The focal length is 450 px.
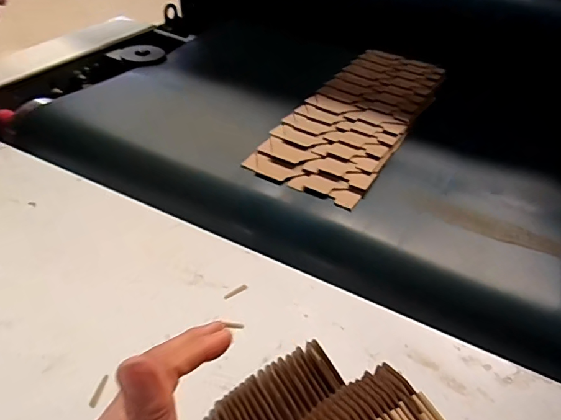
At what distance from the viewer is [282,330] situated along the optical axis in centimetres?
52.9

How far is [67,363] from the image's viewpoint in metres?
0.51

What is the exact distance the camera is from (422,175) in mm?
717

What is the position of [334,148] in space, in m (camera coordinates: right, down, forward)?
(0.095, -0.106, 0.764)

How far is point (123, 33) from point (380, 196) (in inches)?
33.54

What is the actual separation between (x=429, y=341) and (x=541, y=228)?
28.1 cm

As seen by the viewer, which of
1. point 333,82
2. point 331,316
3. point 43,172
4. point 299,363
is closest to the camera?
point 299,363

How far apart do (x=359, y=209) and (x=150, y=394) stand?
506 millimetres

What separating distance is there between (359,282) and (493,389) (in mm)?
224

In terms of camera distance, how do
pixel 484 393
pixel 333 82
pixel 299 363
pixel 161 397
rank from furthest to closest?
pixel 333 82 > pixel 484 393 > pixel 299 363 > pixel 161 397

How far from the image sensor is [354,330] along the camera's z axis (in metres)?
0.53

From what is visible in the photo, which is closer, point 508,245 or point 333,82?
point 508,245

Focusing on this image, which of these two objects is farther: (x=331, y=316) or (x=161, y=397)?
(x=331, y=316)

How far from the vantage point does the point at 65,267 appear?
0.61 meters

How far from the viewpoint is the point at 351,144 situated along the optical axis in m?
0.77

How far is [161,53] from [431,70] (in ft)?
2.10

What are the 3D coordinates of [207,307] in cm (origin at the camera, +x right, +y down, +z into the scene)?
(-8.8, 12.0, 55.8)

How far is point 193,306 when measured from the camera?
559 mm

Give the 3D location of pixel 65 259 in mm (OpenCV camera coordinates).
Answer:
(-281, 66, 618)

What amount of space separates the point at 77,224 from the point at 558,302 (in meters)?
0.68

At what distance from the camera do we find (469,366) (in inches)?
19.37

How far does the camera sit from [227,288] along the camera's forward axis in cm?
57.6
